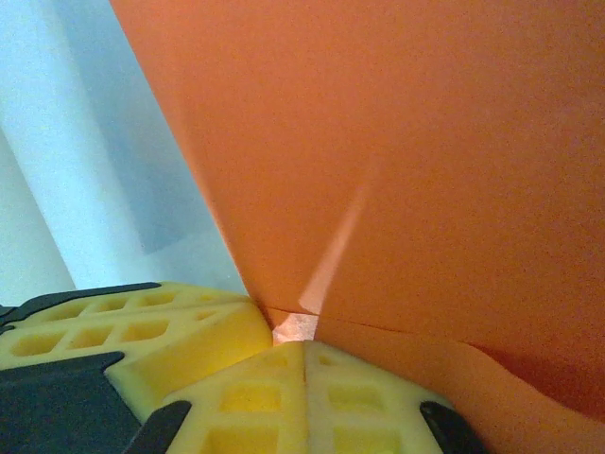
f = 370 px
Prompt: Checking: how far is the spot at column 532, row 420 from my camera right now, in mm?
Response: 53 mm

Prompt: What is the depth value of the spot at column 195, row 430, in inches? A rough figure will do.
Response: 2 in

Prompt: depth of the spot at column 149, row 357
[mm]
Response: 78 mm

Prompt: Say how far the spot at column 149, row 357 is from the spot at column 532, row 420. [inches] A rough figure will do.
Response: 3 in

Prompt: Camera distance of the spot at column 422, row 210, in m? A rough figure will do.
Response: 0.06 m

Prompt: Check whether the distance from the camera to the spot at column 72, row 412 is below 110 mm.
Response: Yep

